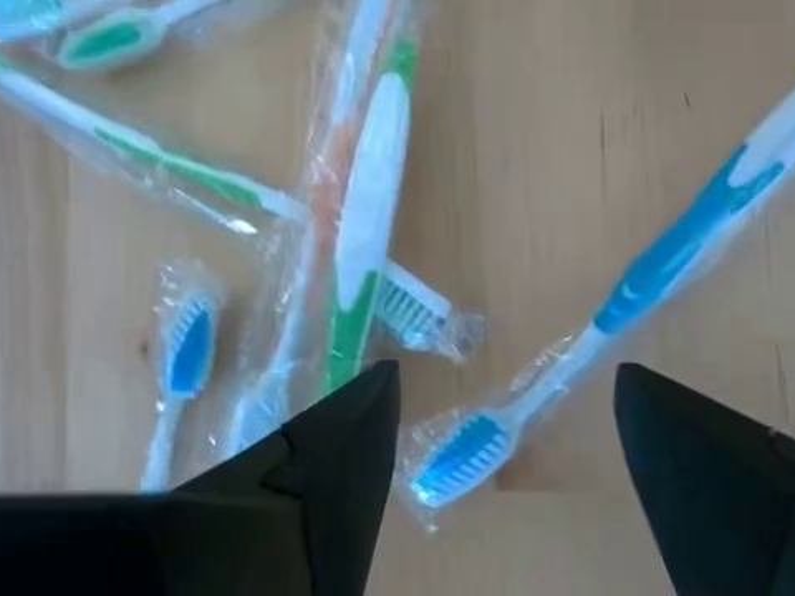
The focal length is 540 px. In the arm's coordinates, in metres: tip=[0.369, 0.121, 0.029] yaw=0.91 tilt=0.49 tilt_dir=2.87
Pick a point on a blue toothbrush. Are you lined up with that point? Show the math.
Blue toothbrush: at (683, 264)
Where the gripper would land: (530, 376)
Gap right in the picture ≈ 0.041 m
Gap up in the picture ≈ 0.031 m
Picture right, in the arm's axes = (cos(yaw), sin(yaw)) = (cos(0.91), sin(0.91)) = (0.614, 0.790)
Picture up, in the arm's axes = (-sin(yaw), cos(yaw)) = (-0.790, 0.614)
Move = gap right × picture right + gap up × picture up = 0.041 × (0.614, 0.790) + 0.031 × (-0.790, 0.614) = (0.001, 0.051) m
New position = tip + move = (0.369, 0.121) + (0.001, 0.051) = (0.370, 0.172) m
Distance to move = √(0.001² + 0.051²) = 0.051 m
Lined up (within 0.02 m)? 0.051 ≥ 0.02, so no
